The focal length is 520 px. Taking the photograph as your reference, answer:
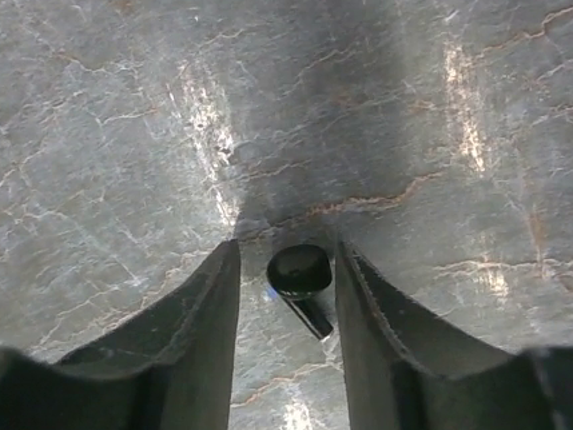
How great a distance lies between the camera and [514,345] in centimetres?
15.6

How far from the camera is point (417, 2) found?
0.126m

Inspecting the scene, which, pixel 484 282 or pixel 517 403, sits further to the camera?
pixel 484 282

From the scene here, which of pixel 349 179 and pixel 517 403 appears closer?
pixel 517 403

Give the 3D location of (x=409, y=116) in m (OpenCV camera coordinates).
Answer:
(0.033, -0.026, 0.137)

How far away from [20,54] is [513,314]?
0.525 feet

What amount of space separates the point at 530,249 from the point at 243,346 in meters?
0.091

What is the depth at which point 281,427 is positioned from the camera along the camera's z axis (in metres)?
0.178

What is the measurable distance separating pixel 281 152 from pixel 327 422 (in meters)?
0.091

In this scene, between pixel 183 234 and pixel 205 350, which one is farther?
pixel 183 234

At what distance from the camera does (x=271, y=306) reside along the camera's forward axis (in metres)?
0.162

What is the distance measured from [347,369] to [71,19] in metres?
0.118

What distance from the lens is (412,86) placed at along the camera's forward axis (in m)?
0.134

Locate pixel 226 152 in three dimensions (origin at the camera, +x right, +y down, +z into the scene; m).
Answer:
(-0.017, -0.018, 0.147)

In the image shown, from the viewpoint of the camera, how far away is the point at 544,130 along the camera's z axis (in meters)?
0.133

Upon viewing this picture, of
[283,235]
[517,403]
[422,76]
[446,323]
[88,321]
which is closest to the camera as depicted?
[517,403]

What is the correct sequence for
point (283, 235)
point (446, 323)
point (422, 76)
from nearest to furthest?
point (446, 323) < point (422, 76) < point (283, 235)

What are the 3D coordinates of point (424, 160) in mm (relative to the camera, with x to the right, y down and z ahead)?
(37, -15, 140)

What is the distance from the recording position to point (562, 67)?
127 mm

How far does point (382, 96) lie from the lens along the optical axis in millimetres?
136

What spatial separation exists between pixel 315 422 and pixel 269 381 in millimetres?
21

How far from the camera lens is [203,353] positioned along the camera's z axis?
94mm
